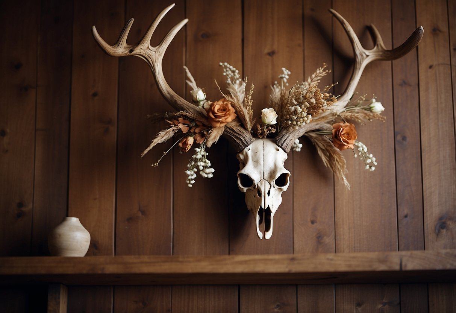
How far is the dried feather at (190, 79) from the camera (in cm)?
178.1
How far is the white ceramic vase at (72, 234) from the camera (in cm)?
162.7
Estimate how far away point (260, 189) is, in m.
1.622
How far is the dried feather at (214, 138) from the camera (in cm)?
163.5
